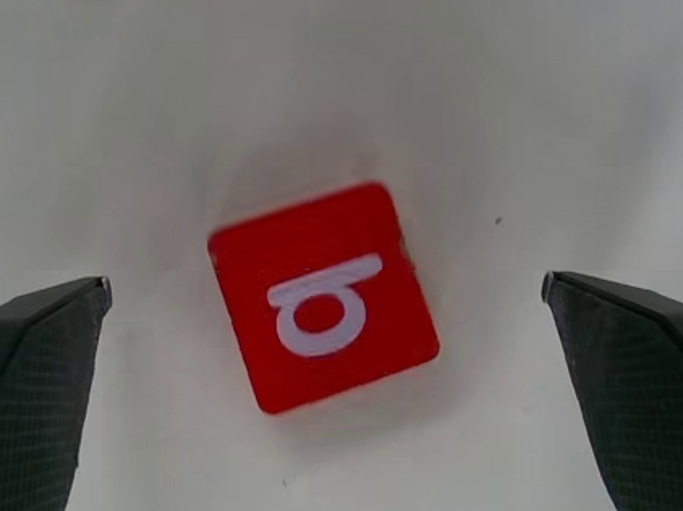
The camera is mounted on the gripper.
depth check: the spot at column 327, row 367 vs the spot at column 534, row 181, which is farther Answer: The spot at column 534, row 181
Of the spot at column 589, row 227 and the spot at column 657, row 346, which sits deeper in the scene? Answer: The spot at column 589, row 227
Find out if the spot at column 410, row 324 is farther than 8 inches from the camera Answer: No
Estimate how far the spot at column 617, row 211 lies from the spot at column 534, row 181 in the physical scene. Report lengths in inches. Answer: 0.7 inches
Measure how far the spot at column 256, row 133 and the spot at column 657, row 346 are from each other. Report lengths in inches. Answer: 2.9 inches
